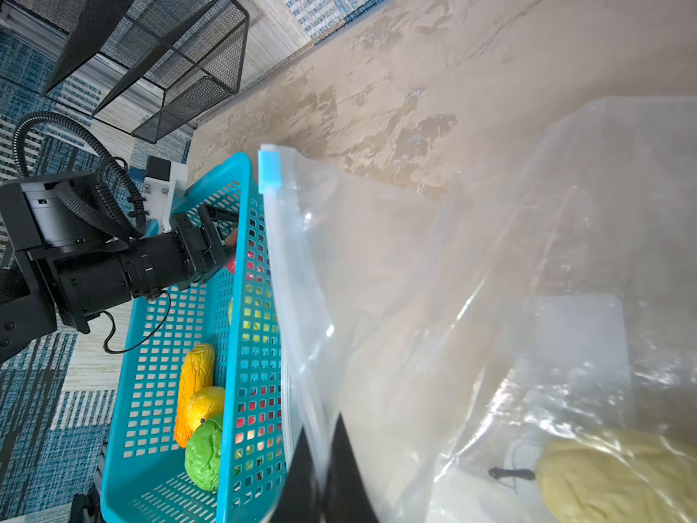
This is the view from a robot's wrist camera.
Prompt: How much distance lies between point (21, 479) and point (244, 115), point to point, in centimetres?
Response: 76.5

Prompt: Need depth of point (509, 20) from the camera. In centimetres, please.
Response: 27.4

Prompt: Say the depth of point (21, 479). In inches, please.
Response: 19.7

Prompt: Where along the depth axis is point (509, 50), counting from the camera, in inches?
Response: 10.5

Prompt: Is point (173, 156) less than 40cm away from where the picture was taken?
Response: no

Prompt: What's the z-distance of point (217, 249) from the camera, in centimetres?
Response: 30.2

